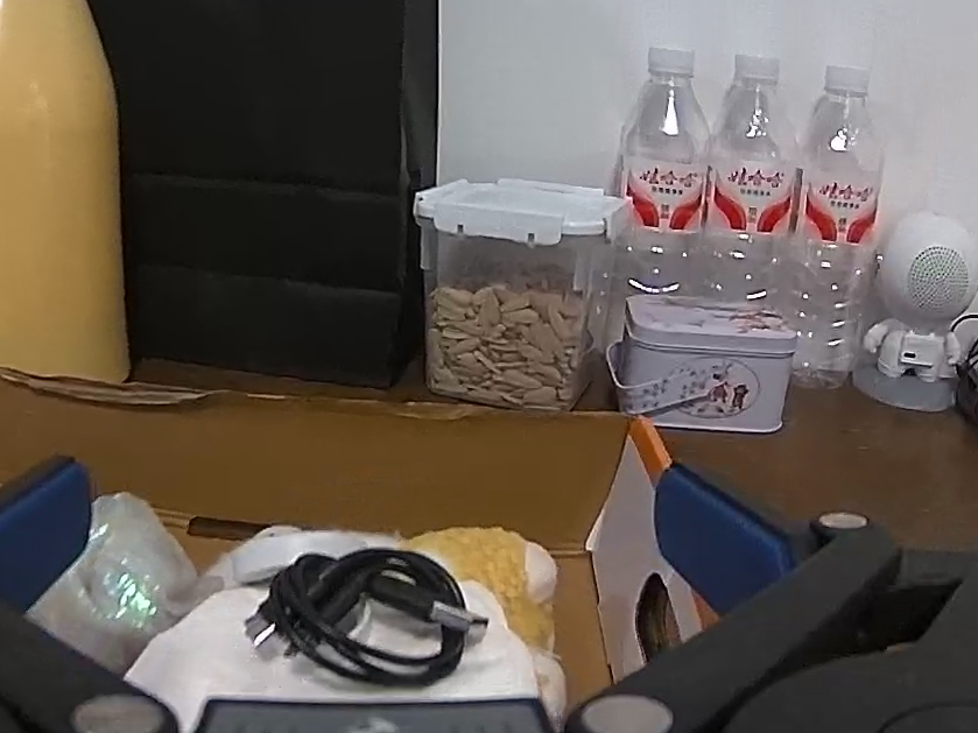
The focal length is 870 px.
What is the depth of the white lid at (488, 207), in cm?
51.5
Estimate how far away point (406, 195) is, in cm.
53.1
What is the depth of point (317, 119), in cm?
53.5
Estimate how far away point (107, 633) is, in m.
0.221
